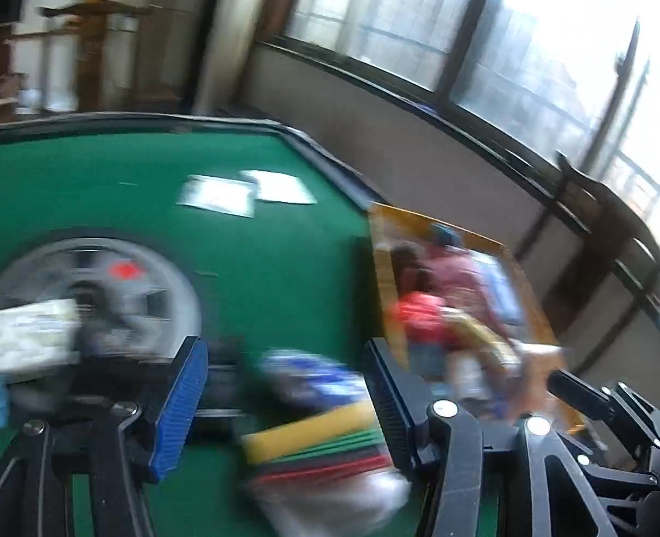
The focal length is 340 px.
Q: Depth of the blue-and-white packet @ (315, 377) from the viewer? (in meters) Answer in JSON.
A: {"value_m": 0.225}
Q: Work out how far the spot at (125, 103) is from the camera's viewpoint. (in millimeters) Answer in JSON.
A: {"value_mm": 1512}
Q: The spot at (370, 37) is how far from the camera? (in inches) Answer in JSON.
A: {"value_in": 54.7}
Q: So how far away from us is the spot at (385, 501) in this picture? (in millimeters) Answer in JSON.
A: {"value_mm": 167}
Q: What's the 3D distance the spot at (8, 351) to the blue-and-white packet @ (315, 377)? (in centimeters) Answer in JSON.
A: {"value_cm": 21.9}
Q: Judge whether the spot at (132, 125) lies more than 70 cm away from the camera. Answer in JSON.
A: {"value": false}
